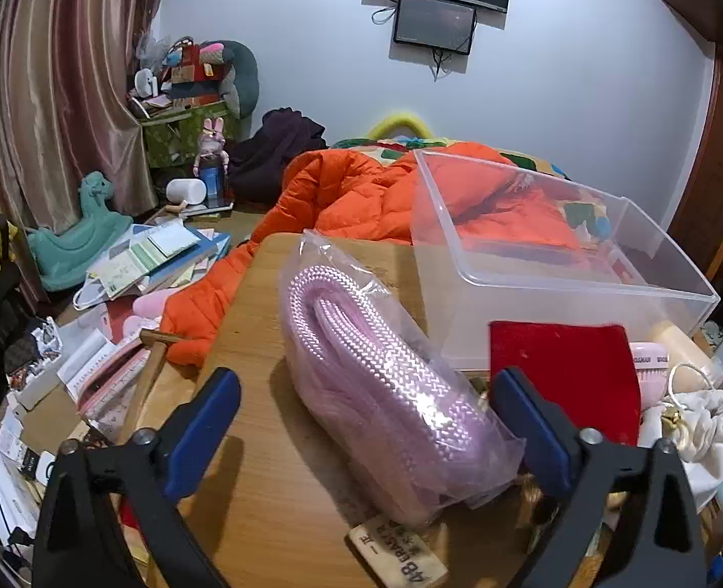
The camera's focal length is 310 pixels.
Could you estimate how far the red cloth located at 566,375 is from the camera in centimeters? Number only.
10.8
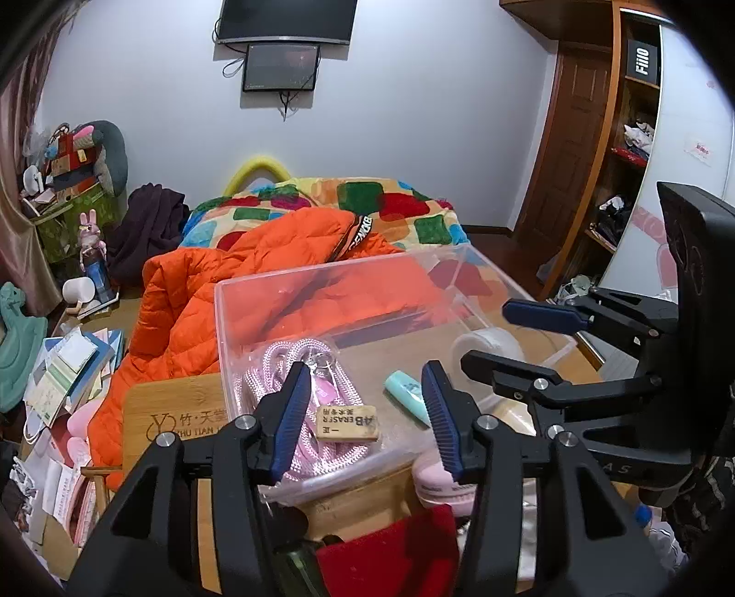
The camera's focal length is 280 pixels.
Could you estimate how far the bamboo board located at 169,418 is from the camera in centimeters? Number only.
17.1
